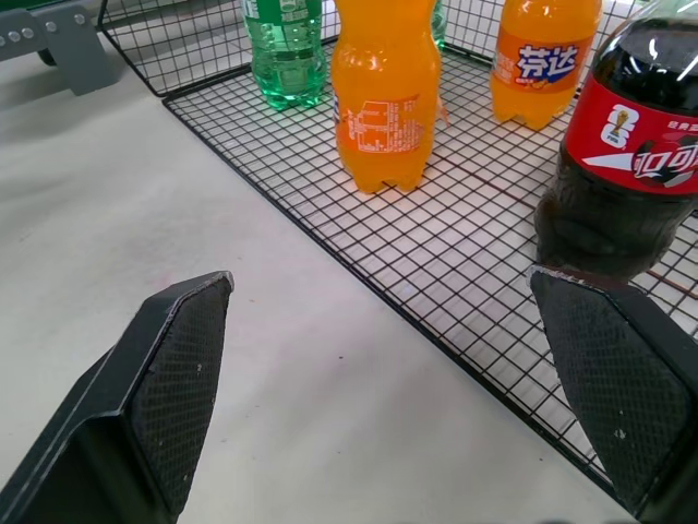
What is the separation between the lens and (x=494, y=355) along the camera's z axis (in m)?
0.194

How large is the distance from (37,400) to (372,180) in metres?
0.211

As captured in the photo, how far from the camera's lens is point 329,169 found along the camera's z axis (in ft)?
0.992

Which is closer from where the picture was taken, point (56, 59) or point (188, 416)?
point (188, 416)

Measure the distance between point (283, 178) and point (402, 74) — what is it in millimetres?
108

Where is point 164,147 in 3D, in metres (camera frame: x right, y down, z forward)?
(-0.138, -0.088, 0.330)

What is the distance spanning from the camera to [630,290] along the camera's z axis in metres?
0.076

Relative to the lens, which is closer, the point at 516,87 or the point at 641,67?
the point at 641,67

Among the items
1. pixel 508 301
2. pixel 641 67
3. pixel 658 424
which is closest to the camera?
pixel 658 424

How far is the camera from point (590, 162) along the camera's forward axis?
0.181 metres

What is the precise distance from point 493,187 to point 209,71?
301 mm

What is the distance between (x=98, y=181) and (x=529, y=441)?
1.015ft

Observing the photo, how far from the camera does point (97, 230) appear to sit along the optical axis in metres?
0.268

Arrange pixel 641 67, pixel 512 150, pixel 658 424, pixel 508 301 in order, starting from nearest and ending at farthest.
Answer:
1. pixel 658 424
2. pixel 641 67
3. pixel 508 301
4. pixel 512 150

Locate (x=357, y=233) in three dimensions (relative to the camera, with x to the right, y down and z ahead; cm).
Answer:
(0.9, -1.7, 25.7)

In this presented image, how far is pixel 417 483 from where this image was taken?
6.30 inches

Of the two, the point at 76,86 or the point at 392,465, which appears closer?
the point at 392,465

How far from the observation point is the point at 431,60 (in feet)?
0.769

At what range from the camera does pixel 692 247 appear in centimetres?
22.9

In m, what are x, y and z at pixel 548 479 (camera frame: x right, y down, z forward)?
(0.076, 0.081, 0.158)

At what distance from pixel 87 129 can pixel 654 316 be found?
1.328 ft

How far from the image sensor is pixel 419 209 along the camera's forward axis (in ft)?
0.880

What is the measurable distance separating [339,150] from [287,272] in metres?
0.089
